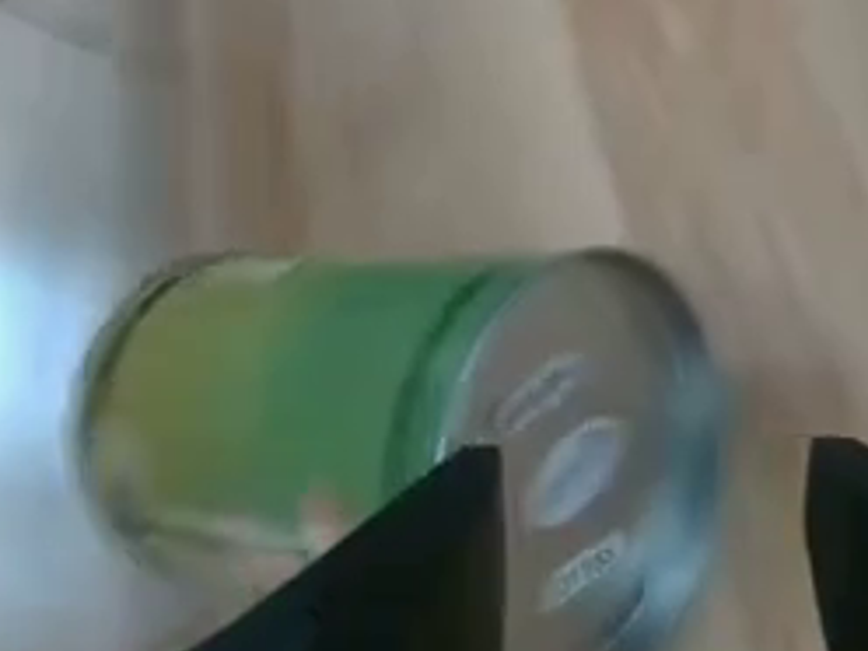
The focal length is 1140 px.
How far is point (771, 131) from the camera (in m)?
0.21
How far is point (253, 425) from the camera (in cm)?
17.5
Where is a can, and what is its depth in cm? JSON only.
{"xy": [295, 376], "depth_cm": 17.1}
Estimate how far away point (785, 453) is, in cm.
19.1
